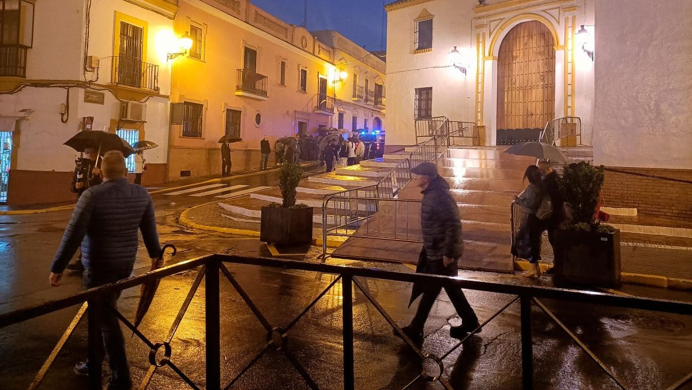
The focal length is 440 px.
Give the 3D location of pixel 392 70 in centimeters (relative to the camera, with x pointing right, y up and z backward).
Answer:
(224, 595, -2109)

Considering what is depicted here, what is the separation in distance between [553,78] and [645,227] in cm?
888

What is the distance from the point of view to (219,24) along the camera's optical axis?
932 inches

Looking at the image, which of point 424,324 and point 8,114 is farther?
point 8,114

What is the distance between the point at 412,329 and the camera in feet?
14.5

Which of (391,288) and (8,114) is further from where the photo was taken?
(8,114)

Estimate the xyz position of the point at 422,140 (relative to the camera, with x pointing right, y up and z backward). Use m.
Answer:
(3.45, 2.43, -19.80)

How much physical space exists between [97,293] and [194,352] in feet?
6.66

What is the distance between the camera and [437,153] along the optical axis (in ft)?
51.4

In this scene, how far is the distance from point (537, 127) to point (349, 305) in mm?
16880

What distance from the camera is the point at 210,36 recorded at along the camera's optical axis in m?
23.1

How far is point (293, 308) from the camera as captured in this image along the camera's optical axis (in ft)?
17.6

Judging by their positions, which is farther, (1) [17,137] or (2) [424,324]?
(1) [17,137]

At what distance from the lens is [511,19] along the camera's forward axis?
57.8 ft

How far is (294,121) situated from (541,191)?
83.0 ft

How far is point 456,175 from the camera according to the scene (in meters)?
13.4

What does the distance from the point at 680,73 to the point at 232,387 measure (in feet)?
39.4

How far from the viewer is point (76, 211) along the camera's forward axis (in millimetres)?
3367

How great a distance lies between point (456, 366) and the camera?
3.89 meters

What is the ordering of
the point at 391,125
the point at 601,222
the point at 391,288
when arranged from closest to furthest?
the point at 391,288 < the point at 601,222 < the point at 391,125

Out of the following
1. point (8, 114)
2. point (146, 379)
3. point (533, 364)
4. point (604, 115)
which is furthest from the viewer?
point (8, 114)

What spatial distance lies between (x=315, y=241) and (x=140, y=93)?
1331cm

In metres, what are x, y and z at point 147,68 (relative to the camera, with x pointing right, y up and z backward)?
(-8.68, 5.52, -19.31)
